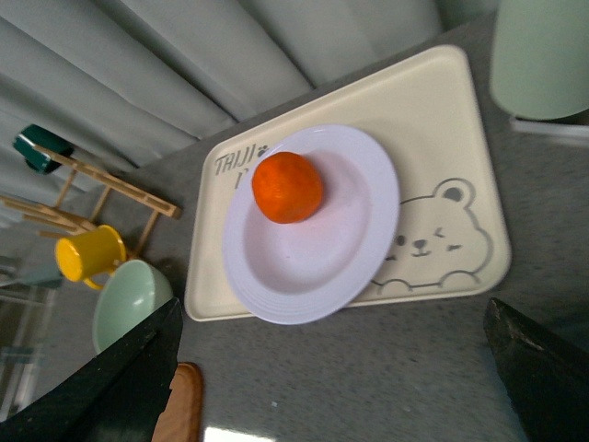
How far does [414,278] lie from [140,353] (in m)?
0.304

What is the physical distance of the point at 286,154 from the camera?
15.09 inches

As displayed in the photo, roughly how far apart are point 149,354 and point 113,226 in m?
0.619

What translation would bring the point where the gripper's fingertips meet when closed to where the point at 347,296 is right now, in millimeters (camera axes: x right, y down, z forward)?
(40, 43, 236)

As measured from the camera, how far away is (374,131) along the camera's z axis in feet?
1.398

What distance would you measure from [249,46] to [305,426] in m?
0.432

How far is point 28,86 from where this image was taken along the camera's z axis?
0.499m

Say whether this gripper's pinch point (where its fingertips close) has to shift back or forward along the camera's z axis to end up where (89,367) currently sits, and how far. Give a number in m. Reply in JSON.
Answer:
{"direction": "back", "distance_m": 0.028}

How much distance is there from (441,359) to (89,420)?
0.986ft

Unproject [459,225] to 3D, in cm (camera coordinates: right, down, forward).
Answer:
(15.2, 0.0, 33.7)

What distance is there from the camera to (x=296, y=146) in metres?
0.459

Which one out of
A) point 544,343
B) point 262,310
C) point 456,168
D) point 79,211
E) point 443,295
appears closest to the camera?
point 544,343

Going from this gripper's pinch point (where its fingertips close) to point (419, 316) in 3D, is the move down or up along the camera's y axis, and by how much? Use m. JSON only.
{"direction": "down", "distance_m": 0.060}

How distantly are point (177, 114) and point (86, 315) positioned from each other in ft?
1.199

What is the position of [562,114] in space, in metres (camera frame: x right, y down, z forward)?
(0.193, -0.080, 0.262)

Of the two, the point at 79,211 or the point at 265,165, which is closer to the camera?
the point at 265,165

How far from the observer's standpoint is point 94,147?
643mm

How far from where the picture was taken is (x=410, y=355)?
321 mm

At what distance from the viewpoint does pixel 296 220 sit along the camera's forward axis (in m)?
0.397

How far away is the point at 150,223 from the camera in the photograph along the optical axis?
0.576 meters

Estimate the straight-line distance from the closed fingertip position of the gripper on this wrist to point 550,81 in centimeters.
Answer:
25.6

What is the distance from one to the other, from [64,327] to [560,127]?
752 millimetres

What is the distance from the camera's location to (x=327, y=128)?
433 mm

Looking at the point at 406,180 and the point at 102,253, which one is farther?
the point at 102,253

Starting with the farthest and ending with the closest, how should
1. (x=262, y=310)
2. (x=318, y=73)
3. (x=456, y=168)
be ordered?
1. (x=318, y=73)
2. (x=262, y=310)
3. (x=456, y=168)

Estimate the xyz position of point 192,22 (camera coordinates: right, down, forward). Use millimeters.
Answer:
(-117, -232, 415)

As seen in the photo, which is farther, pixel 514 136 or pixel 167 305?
pixel 514 136
